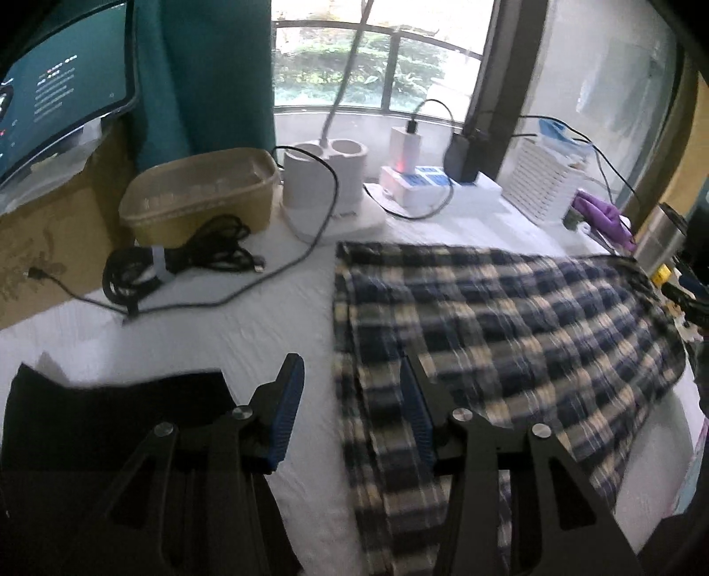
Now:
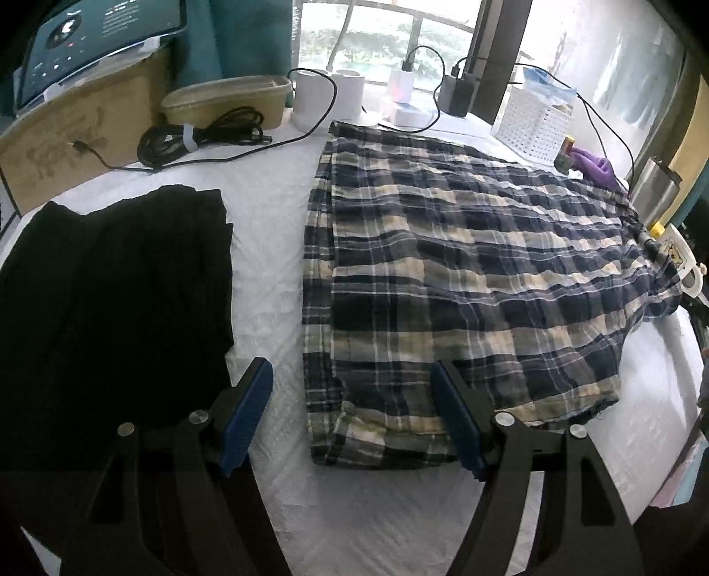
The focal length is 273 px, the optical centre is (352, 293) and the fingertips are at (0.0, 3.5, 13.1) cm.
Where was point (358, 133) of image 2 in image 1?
[373, 256]
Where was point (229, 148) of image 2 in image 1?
[215, 280]
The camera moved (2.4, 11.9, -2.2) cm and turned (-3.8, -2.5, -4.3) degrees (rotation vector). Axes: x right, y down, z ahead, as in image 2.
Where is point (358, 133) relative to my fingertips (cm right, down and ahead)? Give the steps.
Match in image 1: (373, 256)
Lens distortion: too large to triangulate
Estimated depth ~ 24.3 cm
Right of the camera ~ 0.6 cm
Down from the camera ~ -16.3 cm
Offset = (right, down, depth) - fingertips = (0.6, -16.3, 24.3) - (0.0, 3.5, 13.1) = (0.6, -19.8, 11.2) cm
Between the fingers? no
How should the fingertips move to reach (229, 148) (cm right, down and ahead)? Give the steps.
Match in image 1: (215, 280)
Lens distortion: too large to triangulate
Estimated depth ~ 23.9 cm
Right of the camera ~ -13.1 cm
Down from the camera ~ -15.5 cm
Offset = (right, down, depth) - fingertips = (-13.1, -15.5, 23.9) - (0.0, 3.5, 13.1) = (-13.1, -19.0, 10.8) cm
Between the fingers? no
